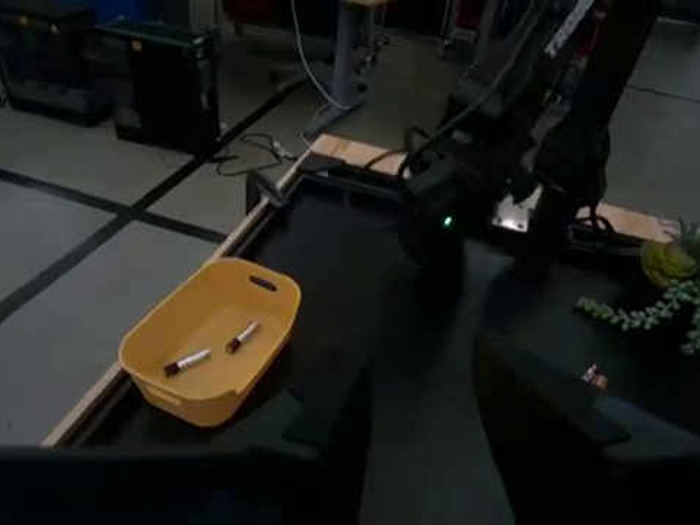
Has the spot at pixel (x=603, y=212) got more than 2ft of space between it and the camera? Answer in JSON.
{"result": true}
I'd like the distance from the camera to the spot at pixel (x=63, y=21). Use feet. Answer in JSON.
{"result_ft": 7.4}
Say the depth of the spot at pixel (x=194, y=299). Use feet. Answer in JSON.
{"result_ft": 1.5}
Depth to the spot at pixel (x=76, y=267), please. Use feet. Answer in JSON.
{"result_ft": 5.7}
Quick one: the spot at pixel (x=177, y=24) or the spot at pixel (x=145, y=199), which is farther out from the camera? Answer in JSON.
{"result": "spot at pixel (x=177, y=24)"}
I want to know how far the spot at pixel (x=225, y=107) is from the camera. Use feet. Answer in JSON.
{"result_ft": 9.5}
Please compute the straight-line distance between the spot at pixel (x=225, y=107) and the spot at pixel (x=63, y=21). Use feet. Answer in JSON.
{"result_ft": 2.9}
